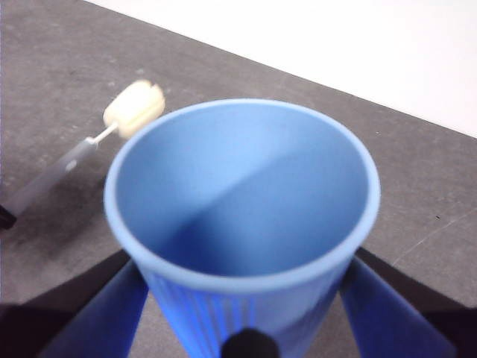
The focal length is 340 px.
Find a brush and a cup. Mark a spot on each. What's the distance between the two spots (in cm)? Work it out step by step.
Brush: pixel (90, 145), depth: about 38.9 cm
Cup: pixel (242, 216), depth: about 14.6 cm
Difference across the image: about 18.5 cm
Depth difference = 38.9 - 14.6 = 24.3 cm
Distance = sqrt(difference across the image^2 + depth difference^2) = sqrt(18.5^2 + 24.3^2) = 30.5 cm
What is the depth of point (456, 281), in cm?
45.7
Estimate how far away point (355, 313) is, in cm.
10.7
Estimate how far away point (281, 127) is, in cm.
11.9
